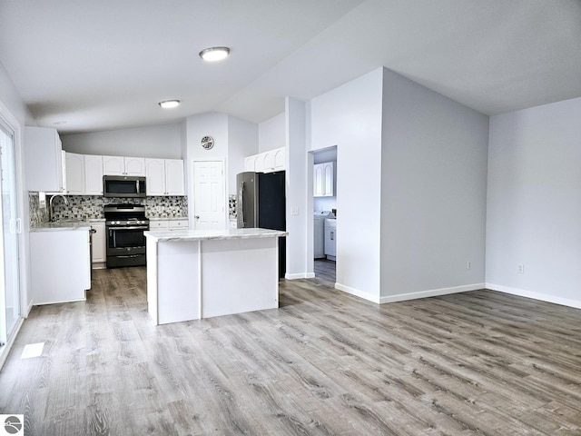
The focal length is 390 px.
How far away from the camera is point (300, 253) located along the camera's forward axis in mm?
6277

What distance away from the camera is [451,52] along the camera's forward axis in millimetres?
3986

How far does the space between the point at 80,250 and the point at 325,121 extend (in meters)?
3.69

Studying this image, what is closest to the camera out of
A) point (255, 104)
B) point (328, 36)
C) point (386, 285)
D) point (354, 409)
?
point (354, 409)

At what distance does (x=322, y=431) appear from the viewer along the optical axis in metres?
2.11

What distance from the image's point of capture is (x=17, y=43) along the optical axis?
2.90m

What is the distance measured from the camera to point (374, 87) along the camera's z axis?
4.71m

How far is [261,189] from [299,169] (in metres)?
0.67

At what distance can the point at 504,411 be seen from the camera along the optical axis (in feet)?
7.62

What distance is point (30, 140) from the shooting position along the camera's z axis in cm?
449

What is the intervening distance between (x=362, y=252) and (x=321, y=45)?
2470 millimetres

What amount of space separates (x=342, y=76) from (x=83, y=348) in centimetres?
413

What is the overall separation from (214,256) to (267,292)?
2.52 ft

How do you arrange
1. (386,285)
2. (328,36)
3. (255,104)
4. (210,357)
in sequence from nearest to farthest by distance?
1. (210,357)
2. (328,36)
3. (386,285)
4. (255,104)

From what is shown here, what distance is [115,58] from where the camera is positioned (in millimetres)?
3543

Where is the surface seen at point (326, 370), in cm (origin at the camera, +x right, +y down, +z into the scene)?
(26, 111, 289)

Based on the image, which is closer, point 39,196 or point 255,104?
point 39,196

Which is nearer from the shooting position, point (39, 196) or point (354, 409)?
point (354, 409)

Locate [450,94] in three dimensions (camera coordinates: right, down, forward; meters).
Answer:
(2.05, -1.57, 5.04)

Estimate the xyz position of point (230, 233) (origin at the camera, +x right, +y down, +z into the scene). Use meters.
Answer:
(-0.65, 0.17, 4.25)

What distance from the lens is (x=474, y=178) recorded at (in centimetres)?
545

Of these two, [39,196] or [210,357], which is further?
[39,196]

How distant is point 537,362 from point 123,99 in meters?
5.37
